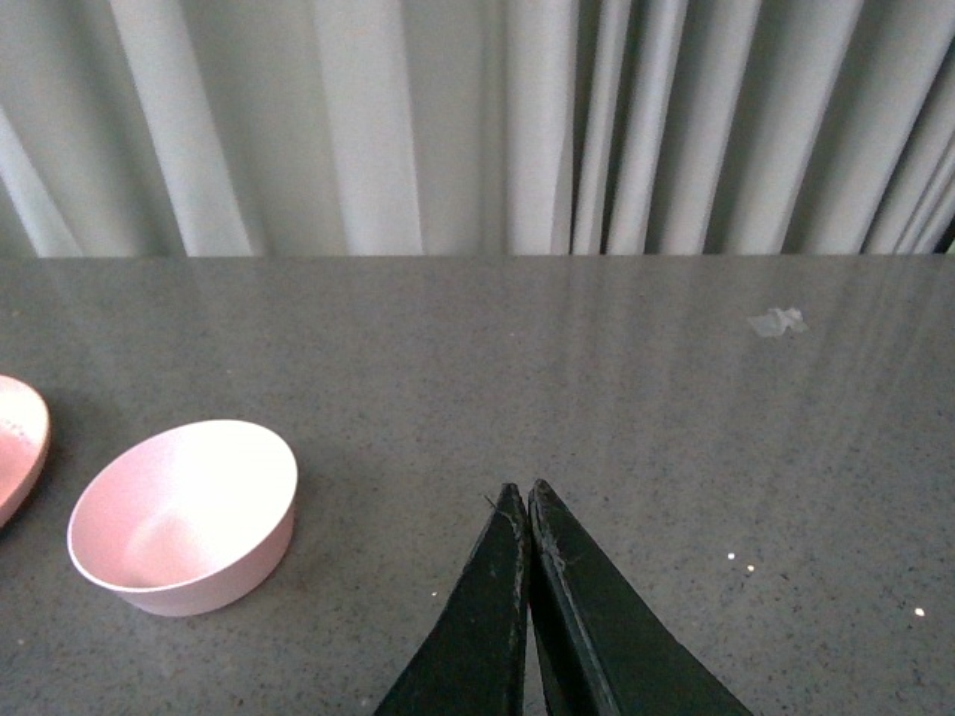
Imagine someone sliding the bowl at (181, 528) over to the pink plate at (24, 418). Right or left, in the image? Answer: left
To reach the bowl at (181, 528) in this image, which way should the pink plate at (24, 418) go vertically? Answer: down
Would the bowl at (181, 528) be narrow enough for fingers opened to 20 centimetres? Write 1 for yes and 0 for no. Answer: 1
